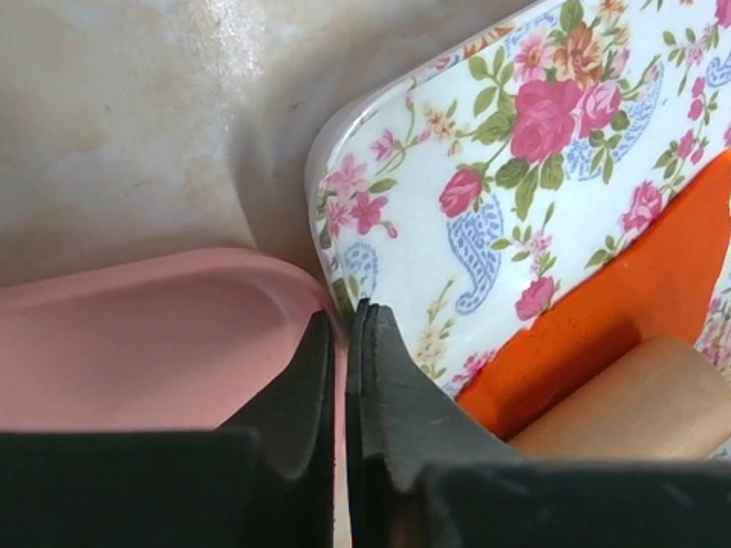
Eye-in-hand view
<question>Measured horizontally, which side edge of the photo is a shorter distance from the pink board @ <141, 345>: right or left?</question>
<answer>left</answer>
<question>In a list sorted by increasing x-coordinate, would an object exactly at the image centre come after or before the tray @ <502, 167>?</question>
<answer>before</answer>
